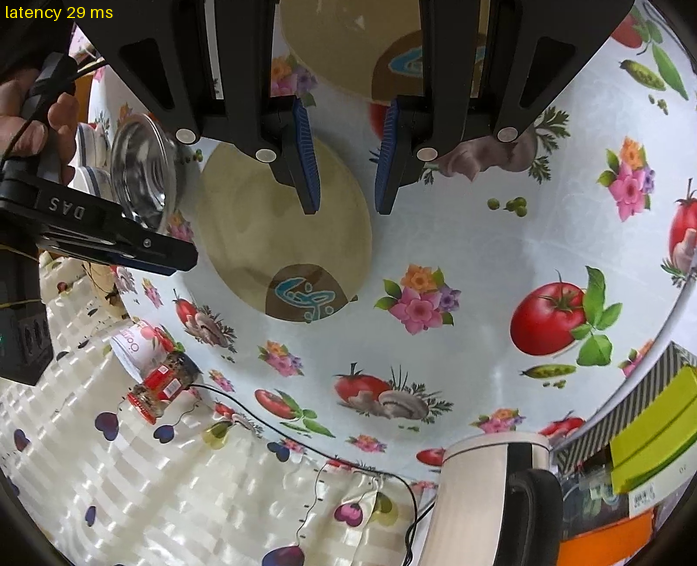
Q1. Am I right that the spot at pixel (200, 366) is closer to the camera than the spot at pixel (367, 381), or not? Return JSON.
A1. {"estimate": false}

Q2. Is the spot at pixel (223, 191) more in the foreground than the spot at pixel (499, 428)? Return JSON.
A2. {"estimate": true}

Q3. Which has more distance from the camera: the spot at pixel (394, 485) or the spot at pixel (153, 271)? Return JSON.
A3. {"estimate": "spot at pixel (394, 485)"}

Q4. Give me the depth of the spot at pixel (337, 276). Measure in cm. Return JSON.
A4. {"estimate_cm": 18}

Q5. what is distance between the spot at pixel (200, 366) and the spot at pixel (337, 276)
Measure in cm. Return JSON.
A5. {"estimate_cm": 35}

